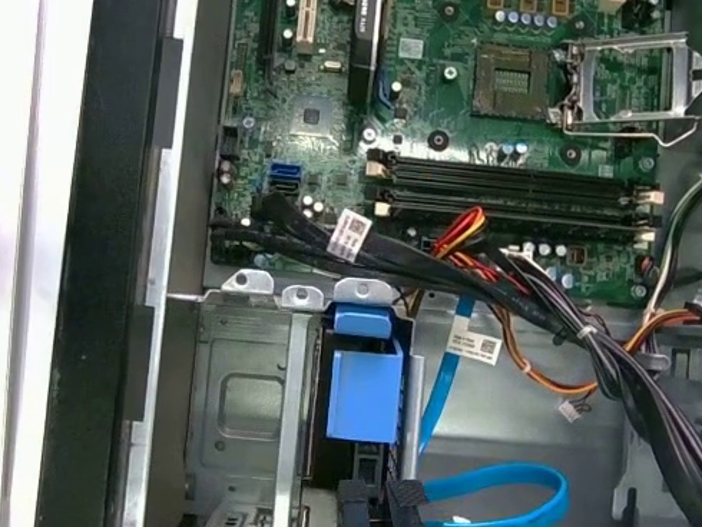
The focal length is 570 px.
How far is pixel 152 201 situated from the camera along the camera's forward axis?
0.16 metres

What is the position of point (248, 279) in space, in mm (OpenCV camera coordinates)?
(-30, 5, 167)

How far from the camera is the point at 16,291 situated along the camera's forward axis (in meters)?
0.32

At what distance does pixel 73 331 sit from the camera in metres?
0.15

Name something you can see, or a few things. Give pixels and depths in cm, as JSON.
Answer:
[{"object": "disk", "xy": [364, 393], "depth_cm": 16.7}]

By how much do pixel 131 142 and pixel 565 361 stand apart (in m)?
0.26

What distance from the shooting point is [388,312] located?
17.1 centimetres

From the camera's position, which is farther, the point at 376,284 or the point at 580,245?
the point at 580,245

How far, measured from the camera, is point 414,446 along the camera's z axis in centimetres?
17.6

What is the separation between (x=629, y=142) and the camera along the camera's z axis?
12.43 inches

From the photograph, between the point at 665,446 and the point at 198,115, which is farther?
the point at 198,115

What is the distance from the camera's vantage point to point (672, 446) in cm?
21.1

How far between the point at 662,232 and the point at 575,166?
0.208 feet

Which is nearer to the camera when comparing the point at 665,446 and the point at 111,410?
the point at 111,410

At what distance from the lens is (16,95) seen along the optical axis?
32.9cm

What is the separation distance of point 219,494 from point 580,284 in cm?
23.1

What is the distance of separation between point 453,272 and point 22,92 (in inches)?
10.67

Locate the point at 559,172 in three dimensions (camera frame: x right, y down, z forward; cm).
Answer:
(11.3, -4.9, 31.3)
